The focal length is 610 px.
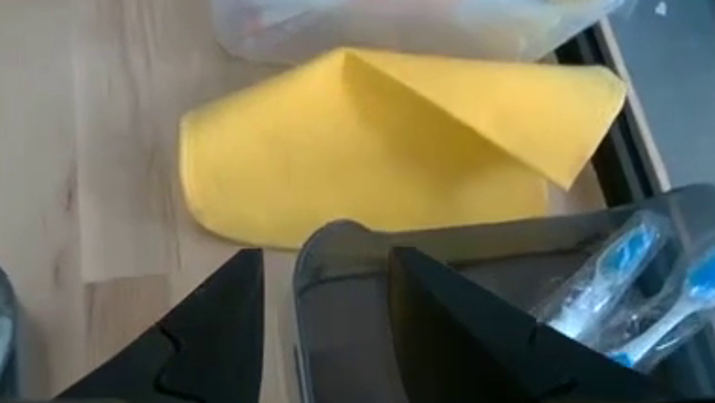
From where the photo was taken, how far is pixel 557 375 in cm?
6.6

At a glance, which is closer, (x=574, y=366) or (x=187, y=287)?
(x=574, y=366)

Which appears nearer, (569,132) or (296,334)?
(296,334)

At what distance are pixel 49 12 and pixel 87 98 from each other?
0.180 feet

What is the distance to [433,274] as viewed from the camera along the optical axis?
9.4 centimetres

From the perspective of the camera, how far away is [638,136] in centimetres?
35.6

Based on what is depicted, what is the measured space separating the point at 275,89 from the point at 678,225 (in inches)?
7.24

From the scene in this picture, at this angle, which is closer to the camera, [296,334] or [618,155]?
[296,334]

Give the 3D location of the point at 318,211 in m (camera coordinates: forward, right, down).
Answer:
(0.297, -0.020, 0.005)

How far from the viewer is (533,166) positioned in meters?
0.30

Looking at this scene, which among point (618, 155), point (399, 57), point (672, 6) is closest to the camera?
point (399, 57)

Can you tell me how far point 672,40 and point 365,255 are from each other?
1.66 meters

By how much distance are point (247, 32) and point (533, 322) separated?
0.26m

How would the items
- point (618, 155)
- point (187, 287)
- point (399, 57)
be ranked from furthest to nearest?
point (618, 155)
point (399, 57)
point (187, 287)

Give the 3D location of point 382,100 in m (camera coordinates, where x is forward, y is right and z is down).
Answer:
(0.307, 0.012, -0.051)

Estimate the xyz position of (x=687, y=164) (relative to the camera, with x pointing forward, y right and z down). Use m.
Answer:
(1.548, 0.773, -0.091)

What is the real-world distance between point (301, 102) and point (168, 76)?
2.99 inches

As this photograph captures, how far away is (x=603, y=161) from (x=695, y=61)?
5.042 ft

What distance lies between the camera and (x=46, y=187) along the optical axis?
26.9cm

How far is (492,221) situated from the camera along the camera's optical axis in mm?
325

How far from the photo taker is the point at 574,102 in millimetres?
314

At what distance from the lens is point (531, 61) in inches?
12.87

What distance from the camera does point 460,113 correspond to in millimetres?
295
